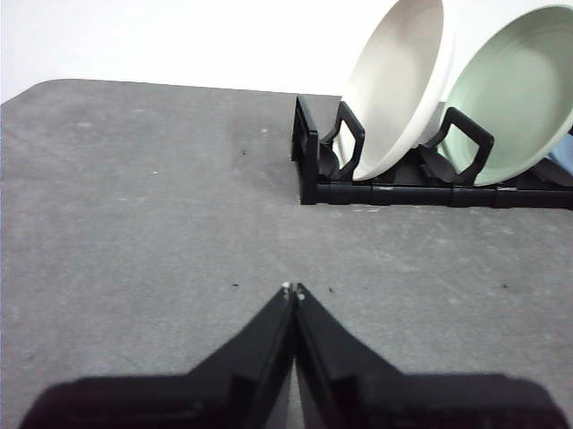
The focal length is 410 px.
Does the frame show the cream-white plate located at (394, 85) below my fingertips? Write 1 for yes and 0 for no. 0.
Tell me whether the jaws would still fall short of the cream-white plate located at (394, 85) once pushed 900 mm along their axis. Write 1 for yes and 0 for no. 0
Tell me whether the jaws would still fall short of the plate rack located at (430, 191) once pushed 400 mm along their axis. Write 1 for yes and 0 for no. 0
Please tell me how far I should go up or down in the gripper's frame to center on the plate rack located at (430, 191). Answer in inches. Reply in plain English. The up/down offset of the plate rack located at (430, 191) from the tool axis, in the gripper's frame, is 2.2 in down.
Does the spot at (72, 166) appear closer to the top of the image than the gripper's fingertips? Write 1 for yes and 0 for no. 1.
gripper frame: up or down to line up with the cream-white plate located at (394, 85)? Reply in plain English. In the gripper frame, pointing straight at the cream-white plate located at (394, 85) requires the gripper to move up.
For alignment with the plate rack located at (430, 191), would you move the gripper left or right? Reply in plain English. With the gripper as reference, the plate rack located at (430, 191) sits to the right.
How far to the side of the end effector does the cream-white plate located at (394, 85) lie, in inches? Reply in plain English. Compared with the fingertips, the cream-white plate located at (394, 85) sits off to the side by 4.4 in right.
